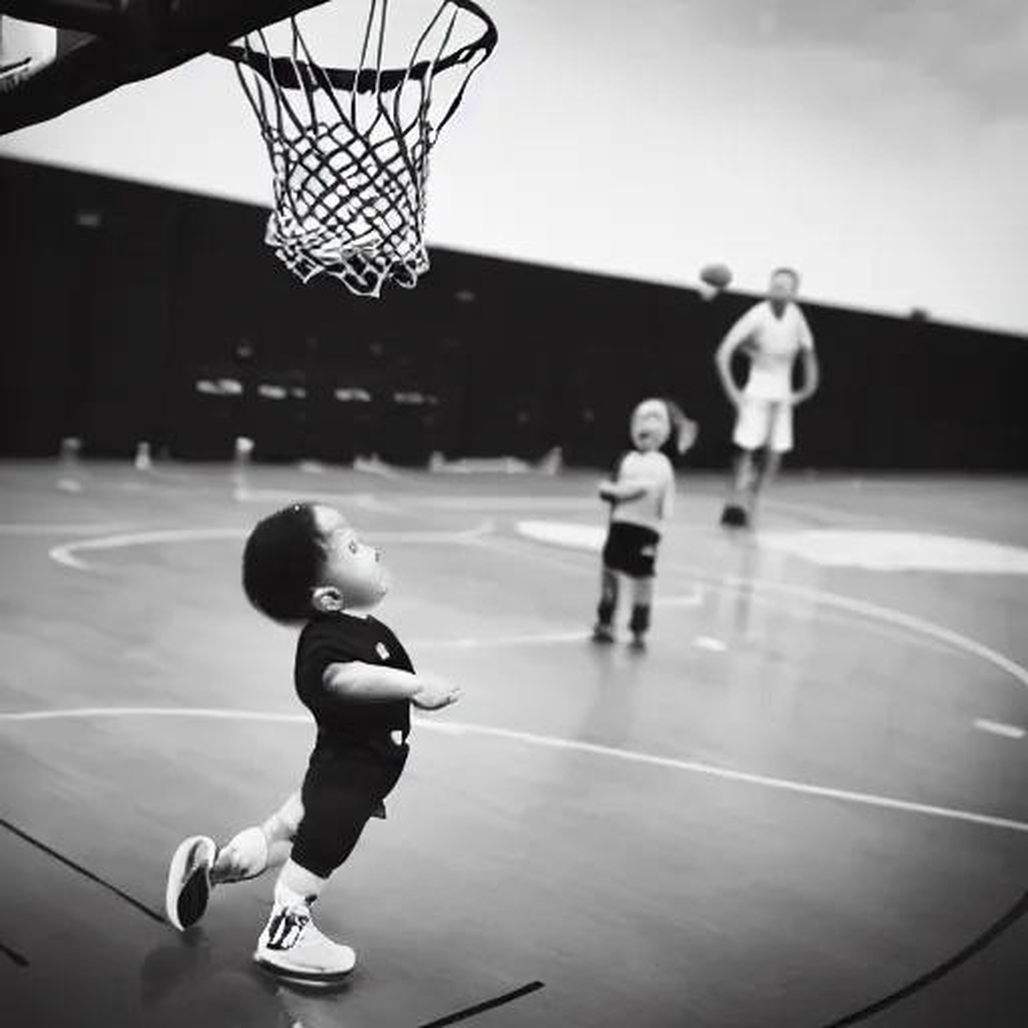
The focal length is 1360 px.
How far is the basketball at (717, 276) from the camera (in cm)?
1260.2
